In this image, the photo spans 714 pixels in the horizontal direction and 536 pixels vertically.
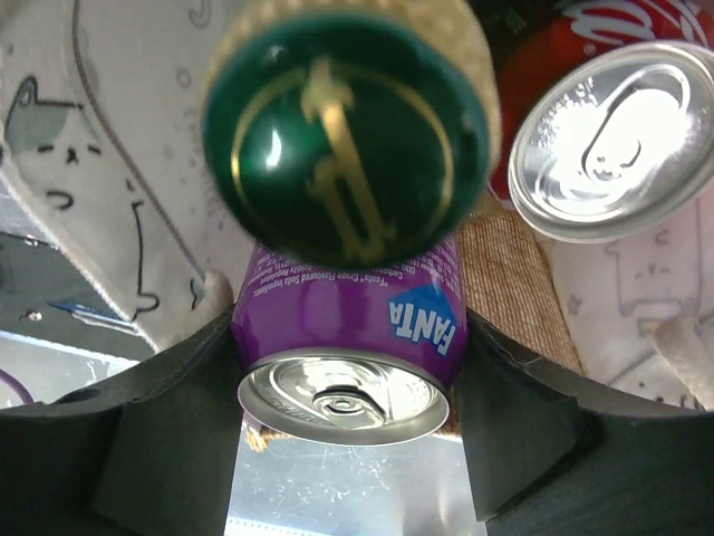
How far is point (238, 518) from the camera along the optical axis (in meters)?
0.627

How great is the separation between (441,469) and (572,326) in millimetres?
364

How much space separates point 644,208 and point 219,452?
132 millimetres

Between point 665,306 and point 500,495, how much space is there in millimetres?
85

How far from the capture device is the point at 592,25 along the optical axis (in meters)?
0.098

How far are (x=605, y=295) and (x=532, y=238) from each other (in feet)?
0.213

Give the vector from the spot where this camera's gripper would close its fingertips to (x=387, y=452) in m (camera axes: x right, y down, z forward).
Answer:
(0.034, 0.176, 0.308)

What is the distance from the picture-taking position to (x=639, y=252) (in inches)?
5.93

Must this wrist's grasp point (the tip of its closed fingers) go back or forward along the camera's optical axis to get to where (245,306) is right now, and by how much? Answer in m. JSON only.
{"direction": "back", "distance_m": 0.041}

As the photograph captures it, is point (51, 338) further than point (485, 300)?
Yes

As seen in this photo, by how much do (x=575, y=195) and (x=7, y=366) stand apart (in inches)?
19.56

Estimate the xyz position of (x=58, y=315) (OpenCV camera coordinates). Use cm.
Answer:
(-23.8, 3.7, 34.5)

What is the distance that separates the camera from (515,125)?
0.350 feet

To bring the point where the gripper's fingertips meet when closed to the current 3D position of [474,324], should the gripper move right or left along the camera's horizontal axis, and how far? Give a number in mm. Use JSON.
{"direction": "right", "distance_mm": 34}

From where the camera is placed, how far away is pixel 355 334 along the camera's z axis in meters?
0.095

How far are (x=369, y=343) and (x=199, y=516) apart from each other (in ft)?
0.182

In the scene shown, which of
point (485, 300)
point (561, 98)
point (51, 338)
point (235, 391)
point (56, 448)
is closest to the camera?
point (56, 448)

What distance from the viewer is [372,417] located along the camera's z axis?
0.386ft

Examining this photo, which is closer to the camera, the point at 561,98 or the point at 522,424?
the point at 522,424

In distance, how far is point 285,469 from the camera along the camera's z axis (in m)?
0.505

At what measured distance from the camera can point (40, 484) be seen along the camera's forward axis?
55 millimetres

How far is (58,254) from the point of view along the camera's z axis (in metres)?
0.305

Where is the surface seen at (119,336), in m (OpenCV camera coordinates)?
(-0.195, 0.056, 0.357)

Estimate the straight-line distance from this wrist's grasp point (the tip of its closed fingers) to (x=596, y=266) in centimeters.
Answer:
10.0

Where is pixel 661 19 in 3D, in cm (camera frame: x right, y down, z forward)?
(6.7, -5.5, 9.5)

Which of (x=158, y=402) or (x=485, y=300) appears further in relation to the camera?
(x=485, y=300)

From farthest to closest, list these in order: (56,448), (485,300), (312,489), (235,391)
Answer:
(312,489) → (485,300) → (235,391) → (56,448)
